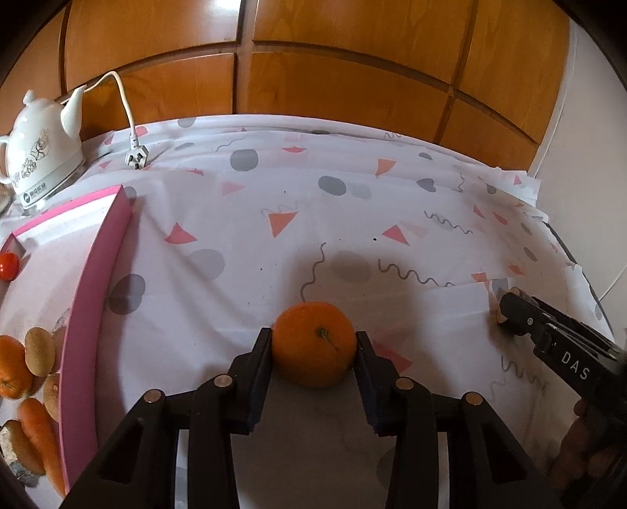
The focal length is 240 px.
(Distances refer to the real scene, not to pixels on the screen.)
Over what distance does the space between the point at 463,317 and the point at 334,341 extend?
12.1 centimetres

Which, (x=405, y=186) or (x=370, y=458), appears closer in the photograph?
(x=370, y=458)

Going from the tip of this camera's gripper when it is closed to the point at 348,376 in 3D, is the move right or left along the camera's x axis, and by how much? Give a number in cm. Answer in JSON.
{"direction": "right", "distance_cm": 2.0}

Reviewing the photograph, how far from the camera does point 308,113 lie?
345mm

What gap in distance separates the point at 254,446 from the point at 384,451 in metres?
0.062

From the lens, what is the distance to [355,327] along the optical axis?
0.139 meters

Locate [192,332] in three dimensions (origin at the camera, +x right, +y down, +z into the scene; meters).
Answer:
(-0.064, 0.032, 0.116)

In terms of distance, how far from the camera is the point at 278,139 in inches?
11.90

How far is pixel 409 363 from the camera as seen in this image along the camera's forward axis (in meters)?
0.126

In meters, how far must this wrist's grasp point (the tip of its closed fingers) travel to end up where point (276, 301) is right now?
0.030

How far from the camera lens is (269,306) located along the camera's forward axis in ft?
0.454

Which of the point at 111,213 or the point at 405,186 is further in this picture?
the point at 405,186

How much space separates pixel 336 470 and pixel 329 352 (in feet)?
0.194

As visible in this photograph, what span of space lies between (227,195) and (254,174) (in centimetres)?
4.7

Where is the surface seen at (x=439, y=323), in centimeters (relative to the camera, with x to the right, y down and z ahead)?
(9.0, 3.5, 14.9)

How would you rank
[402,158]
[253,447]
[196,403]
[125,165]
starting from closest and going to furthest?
[196,403] → [253,447] → [125,165] → [402,158]

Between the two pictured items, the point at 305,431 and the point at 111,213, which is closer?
the point at 305,431

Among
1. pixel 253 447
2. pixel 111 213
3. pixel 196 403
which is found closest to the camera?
pixel 196 403

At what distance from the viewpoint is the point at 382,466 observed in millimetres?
84

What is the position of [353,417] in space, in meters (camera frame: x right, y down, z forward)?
(0.021, 0.071, 0.102)

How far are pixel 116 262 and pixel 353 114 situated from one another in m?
0.408

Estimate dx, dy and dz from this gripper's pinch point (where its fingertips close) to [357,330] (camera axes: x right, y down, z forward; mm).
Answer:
(28, -1, 7)

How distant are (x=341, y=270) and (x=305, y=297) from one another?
3.7cm

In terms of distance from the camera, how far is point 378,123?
367mm

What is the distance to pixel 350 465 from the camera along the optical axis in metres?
0.084

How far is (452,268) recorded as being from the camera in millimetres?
192

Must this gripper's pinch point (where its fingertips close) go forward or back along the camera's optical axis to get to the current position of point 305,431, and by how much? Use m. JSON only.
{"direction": "back", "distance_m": 0.036}
